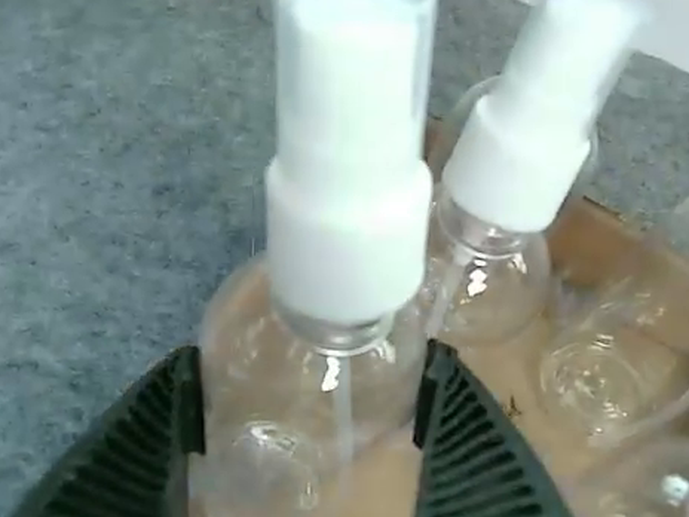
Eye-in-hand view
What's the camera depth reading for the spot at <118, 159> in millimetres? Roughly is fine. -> About 258mm from the camera.
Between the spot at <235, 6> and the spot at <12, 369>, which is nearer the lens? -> The nearer one is the spot at <12, 369>.
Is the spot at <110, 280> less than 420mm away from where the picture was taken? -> yes
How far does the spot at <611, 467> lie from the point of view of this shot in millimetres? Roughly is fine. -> Estimated at 214mm.
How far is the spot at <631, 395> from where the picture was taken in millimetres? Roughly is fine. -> 230mm, roughly.
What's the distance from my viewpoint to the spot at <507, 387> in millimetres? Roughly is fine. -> That's 227mm.
